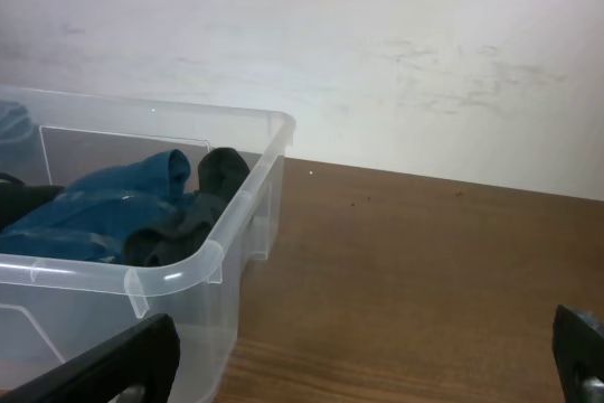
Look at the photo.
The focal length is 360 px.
> Check whether the black garment at (166, 242) sits less than 20 inches away from the jaw tips. Write 1 for yes and 0 for no.
1
> Side of the blue garment at (78, 227) with respect to the end effector: left or right?
Left
> How far should the end effector advance along its axis to be level with the blue garment at (78, 227)? Answer in inches. Roughly is fine.
Around 8 inches
